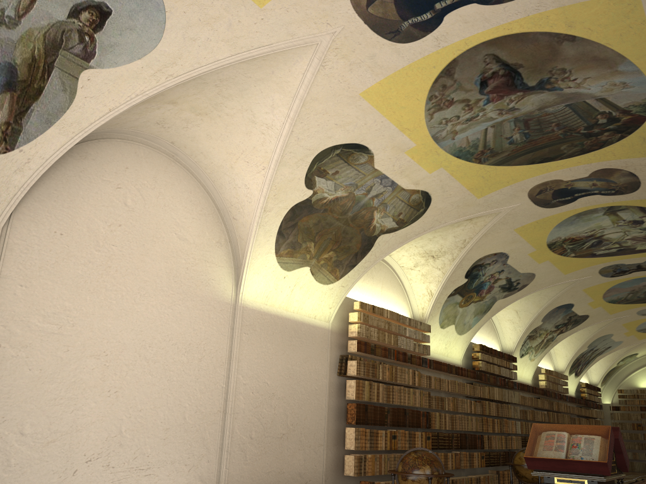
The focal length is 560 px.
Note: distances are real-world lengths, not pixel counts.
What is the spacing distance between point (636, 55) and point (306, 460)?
9860mm

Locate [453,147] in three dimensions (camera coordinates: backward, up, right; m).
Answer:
(-11.43, 2.16, 2.66)

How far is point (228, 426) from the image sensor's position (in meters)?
10.6

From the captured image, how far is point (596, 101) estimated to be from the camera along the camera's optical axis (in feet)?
32.3

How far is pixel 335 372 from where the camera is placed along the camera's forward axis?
13.8 metres

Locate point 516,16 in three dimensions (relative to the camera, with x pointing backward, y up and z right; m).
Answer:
(-7.98, 3.39, 2.77)

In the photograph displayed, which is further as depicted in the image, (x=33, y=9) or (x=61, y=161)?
(x=61, y=161)

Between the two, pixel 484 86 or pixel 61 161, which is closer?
pixel 61 161

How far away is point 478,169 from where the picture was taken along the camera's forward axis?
1235 cm

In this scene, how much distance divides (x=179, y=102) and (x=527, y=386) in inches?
778

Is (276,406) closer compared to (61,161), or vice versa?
(61,161)

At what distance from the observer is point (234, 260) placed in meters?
11.5

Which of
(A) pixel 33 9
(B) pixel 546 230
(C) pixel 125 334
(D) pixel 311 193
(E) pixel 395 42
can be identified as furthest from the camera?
(B) pixel 546 230

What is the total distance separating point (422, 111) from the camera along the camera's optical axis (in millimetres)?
10232

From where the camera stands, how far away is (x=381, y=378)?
1420 centimetres

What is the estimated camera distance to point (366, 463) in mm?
13176

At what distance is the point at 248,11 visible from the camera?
7663 millimetres

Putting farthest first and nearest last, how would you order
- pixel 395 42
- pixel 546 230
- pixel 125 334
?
pixel 546 230
pixel 125 334
pixel 395 42

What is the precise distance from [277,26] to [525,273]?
13.4 metres

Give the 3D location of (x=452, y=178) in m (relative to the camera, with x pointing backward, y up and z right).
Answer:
(-12.48, 1.68, 2.88)

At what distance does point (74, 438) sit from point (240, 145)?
5554 mm

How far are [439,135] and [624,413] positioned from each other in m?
32.2

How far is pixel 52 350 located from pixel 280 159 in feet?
16.2
